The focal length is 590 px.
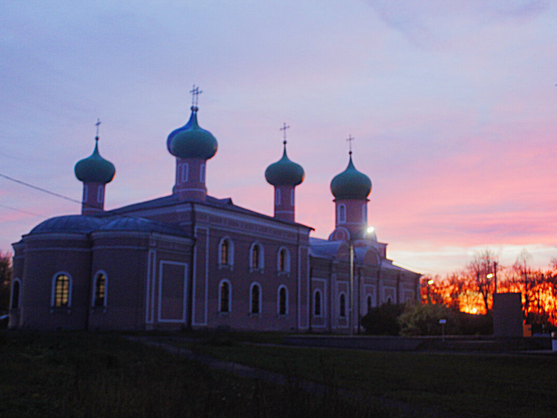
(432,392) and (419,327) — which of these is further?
(419,327)

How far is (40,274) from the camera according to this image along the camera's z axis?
29.6 meters

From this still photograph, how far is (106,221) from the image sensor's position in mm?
32652

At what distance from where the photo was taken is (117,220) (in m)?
30.7

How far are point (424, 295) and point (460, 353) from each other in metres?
62.3

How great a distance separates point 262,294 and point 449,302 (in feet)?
105

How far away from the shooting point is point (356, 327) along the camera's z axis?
4475 centimetres

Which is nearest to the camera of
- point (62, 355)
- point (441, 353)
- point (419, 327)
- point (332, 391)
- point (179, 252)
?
point (332, 391)

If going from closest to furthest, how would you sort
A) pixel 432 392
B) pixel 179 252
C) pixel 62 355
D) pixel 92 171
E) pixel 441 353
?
1. pixel 432 392
2. pixel 62 355
3. pixel 441 353
4. pixel 179 252
5. pixel 92 171

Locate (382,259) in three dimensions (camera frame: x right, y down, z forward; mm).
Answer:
(9212, 4448, 52411)

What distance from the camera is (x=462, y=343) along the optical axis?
66.8 ft

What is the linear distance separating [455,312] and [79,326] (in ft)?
62.3

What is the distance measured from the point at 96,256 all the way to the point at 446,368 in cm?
2099

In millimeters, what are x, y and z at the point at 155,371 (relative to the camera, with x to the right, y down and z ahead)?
(-2065, 2728, 9991)

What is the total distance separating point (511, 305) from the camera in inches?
794

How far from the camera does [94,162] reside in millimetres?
37744

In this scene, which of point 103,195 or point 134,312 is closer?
point 134,312

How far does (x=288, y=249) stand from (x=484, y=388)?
28980 mm

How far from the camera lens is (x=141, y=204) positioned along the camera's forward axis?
3621cm

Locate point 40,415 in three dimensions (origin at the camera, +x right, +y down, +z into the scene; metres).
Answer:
(-2.83, 2.45, 7.07)

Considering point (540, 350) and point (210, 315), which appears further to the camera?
point (210, 315)

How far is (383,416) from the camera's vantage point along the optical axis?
6340 mm

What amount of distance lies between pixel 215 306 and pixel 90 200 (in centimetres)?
1136
